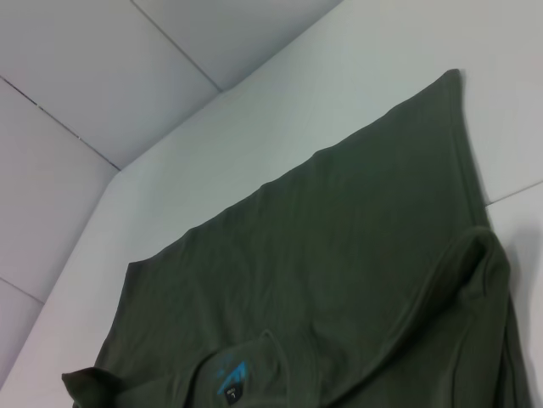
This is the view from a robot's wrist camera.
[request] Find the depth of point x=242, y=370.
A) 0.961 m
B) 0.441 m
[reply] B)
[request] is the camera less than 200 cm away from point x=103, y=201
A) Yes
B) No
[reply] A)
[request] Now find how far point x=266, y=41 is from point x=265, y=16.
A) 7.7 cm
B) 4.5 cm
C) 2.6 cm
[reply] B)
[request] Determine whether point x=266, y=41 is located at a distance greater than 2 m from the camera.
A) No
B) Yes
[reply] A)
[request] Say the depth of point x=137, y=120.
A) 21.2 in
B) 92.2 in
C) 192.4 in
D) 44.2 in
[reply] D)
